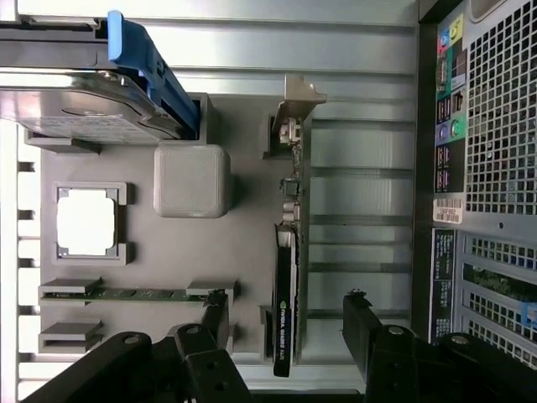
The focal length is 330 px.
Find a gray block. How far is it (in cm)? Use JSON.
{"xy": [190, 180], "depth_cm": 12.8}
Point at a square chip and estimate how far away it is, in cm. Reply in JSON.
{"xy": [86, 220], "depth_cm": 25.0}
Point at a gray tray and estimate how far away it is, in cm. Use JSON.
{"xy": [242, 150], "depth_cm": 26.8}
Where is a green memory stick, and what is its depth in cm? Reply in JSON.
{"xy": [126, 294], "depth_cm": 25.1}
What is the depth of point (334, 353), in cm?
27.8
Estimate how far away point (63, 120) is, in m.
0.17
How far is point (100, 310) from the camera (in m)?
0.27
